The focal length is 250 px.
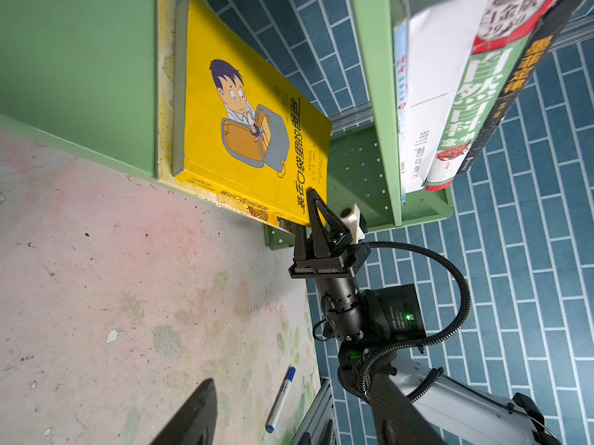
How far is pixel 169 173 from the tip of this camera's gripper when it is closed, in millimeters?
153

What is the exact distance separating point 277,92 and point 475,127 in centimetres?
19.1

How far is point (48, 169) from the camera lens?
22.1cm

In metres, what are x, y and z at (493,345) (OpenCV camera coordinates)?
(0.488, 0.287, 0.602)

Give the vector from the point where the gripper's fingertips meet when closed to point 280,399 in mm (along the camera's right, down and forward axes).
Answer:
(-31, 273, 384)

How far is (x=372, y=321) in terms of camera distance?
30.4cm

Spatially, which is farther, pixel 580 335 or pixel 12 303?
pixel 580 335

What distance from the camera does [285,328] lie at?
0.561 meters

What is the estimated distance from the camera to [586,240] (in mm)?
556

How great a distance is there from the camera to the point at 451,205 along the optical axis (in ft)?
1.418

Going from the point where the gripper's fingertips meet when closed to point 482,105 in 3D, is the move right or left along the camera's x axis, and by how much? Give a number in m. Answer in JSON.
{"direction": "right", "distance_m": 0.118}

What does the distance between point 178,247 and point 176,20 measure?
0.743 ft

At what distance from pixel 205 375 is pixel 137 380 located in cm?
9.9

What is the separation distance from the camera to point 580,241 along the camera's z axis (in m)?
0.559

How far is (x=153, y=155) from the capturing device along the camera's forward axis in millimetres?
169

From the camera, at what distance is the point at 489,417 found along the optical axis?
0.285m

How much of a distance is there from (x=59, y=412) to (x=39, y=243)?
5.10 inches

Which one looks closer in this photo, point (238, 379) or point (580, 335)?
point (238, 379)

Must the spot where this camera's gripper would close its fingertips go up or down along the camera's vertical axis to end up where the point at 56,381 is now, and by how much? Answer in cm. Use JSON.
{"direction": "down", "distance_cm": 6.2}

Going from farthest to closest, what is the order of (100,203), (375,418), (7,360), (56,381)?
(100,203) → (56,381) → (7,360) → (375,418)

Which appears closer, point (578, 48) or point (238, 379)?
point (238, 379)

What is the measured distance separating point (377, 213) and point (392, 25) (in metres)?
0.407

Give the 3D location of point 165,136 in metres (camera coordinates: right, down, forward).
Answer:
(-0.093, -0.056, 0.180)

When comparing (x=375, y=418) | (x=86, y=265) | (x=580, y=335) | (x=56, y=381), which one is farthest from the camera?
(x=580, y=335)

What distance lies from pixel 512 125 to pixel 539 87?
89 mm

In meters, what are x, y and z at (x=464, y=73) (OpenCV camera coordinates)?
(0.085, -0.070, 0.134)

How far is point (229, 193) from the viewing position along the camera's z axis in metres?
0.216
